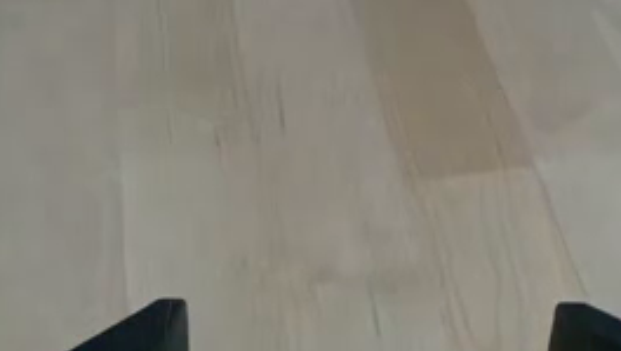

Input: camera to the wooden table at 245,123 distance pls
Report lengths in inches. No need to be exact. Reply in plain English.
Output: The camera is 11 inches from the wooden table at 245,123.
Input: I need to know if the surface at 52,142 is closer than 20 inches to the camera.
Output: yep
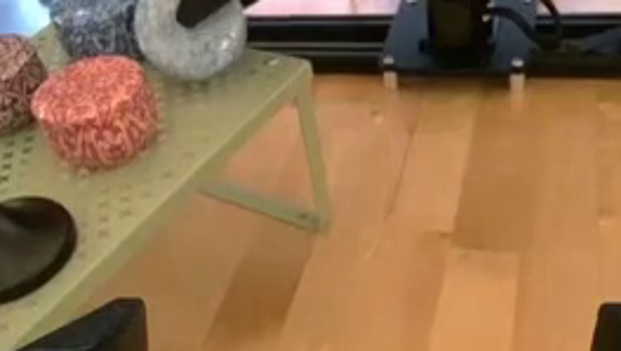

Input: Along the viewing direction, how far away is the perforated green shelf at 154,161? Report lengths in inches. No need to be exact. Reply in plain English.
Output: Approximately 16 inches.
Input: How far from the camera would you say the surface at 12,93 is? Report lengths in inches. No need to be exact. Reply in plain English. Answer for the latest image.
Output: I'd say 17 inches.
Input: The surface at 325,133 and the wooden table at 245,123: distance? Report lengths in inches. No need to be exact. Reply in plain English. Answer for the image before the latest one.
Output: It's about 1 inch.
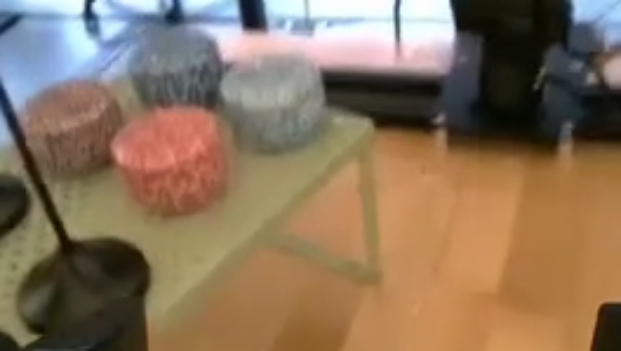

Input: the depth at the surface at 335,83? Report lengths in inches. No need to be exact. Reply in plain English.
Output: Roughly 31 inches.
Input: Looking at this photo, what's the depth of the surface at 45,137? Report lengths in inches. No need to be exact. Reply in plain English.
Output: It's 18 inches away.
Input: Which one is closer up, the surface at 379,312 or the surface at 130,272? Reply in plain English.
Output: That would be the surface at 130,272.
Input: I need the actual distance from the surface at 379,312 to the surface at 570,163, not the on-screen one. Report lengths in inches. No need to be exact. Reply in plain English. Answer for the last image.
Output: Best guess: 9 inches.
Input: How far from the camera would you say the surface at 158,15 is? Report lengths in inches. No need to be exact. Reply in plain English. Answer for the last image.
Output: About 123 inches.
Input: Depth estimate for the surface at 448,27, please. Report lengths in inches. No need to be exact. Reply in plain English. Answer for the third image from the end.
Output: About 12 inches from the camera.
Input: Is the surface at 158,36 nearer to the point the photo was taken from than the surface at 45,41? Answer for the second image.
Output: yep
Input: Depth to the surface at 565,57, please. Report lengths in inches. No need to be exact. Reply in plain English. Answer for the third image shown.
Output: That's 28 inches.
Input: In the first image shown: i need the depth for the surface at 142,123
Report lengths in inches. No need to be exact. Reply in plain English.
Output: Estimated at 11 inches.
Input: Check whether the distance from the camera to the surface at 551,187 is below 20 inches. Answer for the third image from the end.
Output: yep
